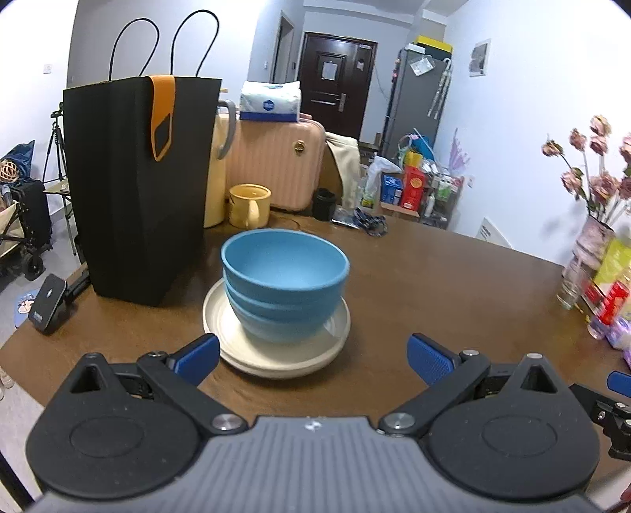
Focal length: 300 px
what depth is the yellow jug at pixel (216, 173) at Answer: 0.606 m
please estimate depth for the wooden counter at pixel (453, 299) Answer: 0.572 m
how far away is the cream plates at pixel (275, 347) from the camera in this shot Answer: 0.385 m
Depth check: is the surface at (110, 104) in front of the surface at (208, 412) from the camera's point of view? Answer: No
